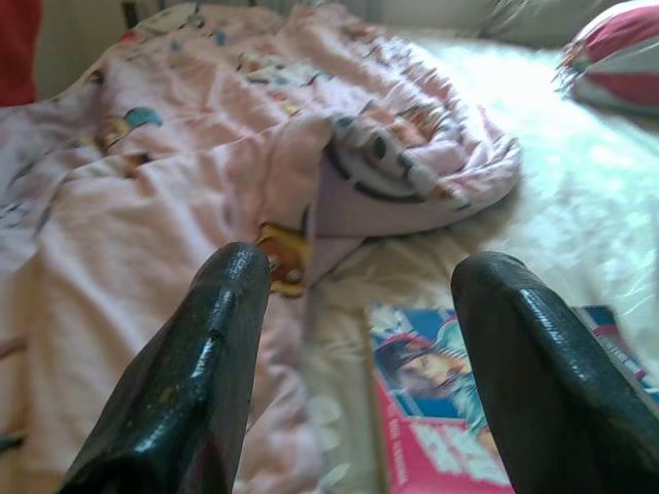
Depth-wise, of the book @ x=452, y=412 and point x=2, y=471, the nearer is point x=2, y=471.
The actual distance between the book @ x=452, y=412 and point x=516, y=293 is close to 22 cm.
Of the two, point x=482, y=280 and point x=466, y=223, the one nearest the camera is point x=482, y=280.
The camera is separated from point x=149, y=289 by 26 cm.
